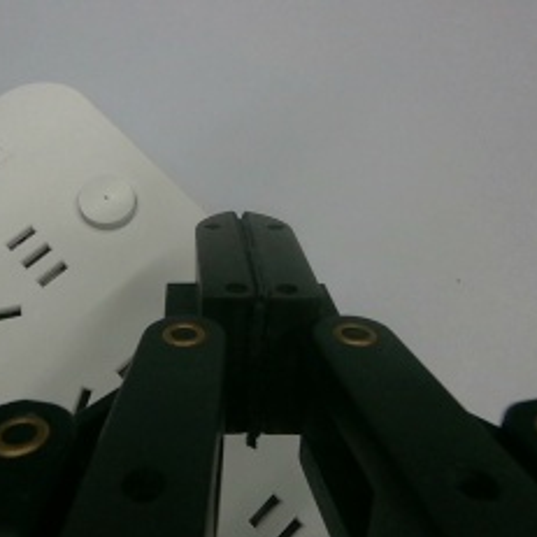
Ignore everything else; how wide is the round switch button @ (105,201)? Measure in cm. around 1.4 centimetres
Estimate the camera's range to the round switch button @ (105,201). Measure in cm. around 12.6 centimetres
